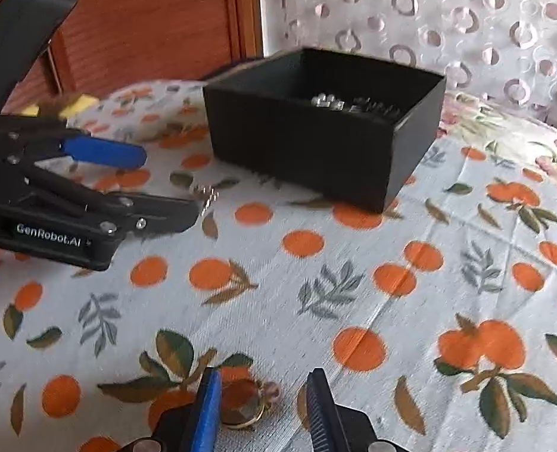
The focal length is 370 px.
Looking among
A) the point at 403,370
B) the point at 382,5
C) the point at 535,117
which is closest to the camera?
the point at 403,370

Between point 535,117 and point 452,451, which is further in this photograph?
point 535,117

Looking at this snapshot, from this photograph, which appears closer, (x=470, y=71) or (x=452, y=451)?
(x=452, y=451)

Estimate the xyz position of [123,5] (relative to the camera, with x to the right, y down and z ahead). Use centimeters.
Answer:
(-41.3, -64.0, 83.0)

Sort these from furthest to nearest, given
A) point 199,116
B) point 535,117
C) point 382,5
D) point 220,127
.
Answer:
point 382,5 → point 535,117 → point 199,116 → point 220,127

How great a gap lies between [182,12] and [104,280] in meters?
1.137

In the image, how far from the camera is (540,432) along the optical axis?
0.102 m

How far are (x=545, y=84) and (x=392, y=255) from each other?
1996mm

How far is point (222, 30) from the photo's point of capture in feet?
3.947

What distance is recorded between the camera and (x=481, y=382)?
123 mm

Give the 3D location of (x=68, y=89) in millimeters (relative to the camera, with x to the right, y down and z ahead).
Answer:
(-526, -377, 789)

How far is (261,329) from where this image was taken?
0.489 feet

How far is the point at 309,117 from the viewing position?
19.1cm

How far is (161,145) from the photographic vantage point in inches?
11.24

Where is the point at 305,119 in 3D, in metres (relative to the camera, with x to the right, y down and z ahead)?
(0.015, -0.058, 0.193)

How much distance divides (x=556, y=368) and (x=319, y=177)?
6.42 inches

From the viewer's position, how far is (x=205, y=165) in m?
0.254

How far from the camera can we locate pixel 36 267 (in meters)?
0.186

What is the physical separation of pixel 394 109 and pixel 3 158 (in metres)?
0.263

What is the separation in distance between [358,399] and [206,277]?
91 mm

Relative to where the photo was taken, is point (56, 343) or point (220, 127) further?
point (220, 127)

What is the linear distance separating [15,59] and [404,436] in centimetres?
19.8

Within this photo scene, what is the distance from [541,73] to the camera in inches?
55.83
